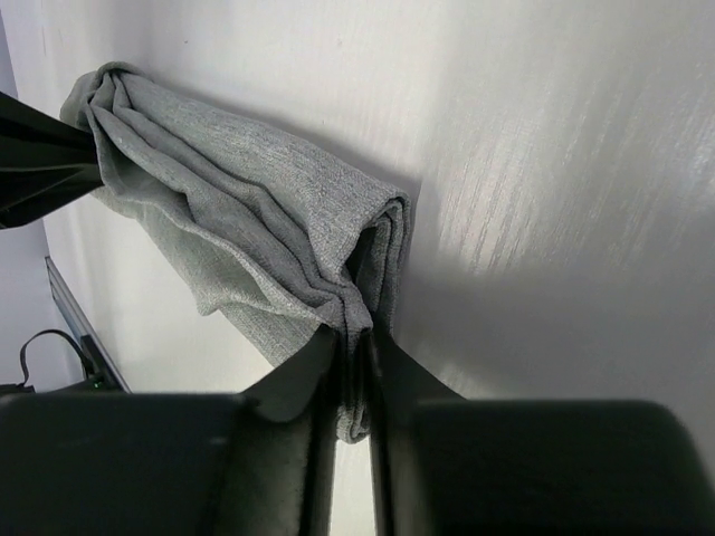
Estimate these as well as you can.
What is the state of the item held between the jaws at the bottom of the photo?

It is folded and bunched up where the jaws pinch it.

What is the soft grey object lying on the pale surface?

It is a piece of woven cloth, such as a towel or napkin.

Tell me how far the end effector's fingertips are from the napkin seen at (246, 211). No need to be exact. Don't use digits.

Sixty-two millimetres

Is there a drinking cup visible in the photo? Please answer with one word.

No

